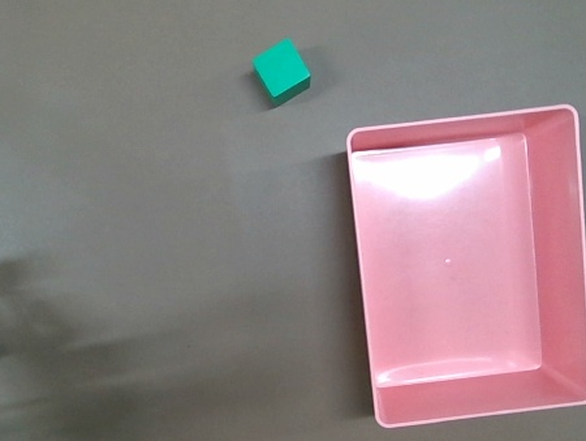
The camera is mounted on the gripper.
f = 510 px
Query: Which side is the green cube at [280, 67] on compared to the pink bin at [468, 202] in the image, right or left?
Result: Left.
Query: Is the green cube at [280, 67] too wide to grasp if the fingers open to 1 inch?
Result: Yes.
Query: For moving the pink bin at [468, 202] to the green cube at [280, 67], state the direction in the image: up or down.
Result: Up.
